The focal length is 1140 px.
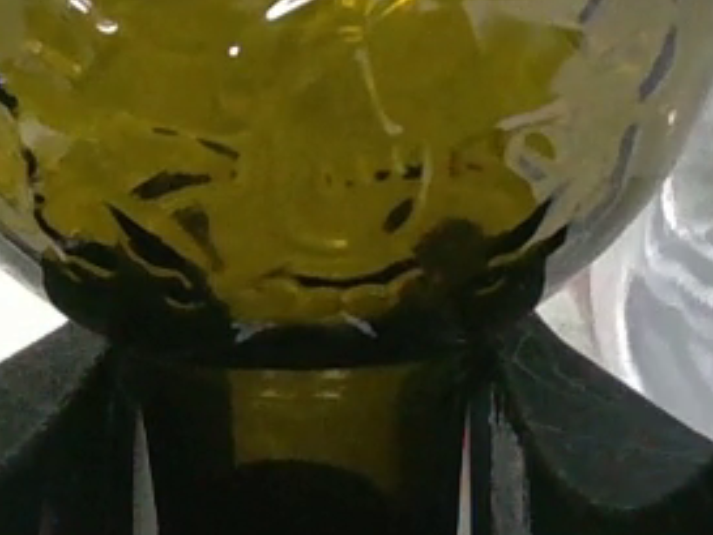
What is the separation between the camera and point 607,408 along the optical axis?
91 mm

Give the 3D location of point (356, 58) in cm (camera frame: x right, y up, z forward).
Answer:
(0.0, 1.6, 8.3)

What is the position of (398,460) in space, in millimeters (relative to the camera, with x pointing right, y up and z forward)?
(4, -18, 108)

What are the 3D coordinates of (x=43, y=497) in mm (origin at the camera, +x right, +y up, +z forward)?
(-21, -15, 80)

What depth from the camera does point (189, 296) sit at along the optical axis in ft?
0.314

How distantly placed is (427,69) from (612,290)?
0.185 metres

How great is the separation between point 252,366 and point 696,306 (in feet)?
0.593

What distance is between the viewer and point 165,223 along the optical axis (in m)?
0.091

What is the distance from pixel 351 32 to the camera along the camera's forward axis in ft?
0.269

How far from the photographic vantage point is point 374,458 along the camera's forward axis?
107mm

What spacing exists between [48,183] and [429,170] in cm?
3.0

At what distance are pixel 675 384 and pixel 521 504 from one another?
20.0 centimetres

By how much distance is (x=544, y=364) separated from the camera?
101 millimetres

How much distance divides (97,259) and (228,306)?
11 millimetres

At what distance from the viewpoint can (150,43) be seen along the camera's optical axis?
8.4 cm

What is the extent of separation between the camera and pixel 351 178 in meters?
0.089

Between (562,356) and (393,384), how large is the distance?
15 mm

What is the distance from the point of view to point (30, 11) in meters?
0.085
